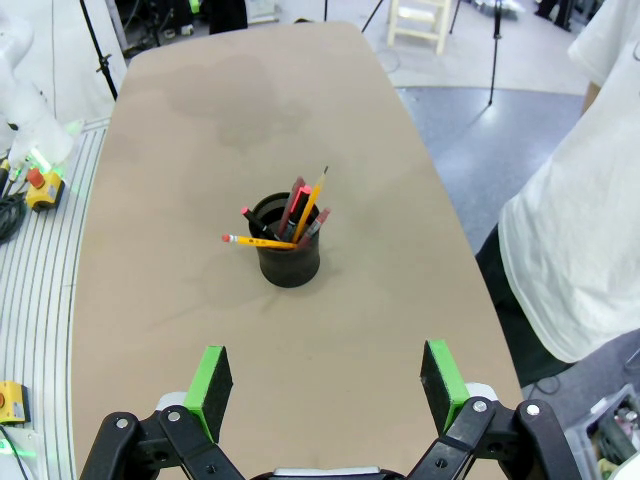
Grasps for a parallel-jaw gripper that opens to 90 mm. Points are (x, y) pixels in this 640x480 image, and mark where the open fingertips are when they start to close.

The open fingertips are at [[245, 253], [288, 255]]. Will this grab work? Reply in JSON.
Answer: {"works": false, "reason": "too_narrow"}

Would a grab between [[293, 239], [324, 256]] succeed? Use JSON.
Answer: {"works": true}

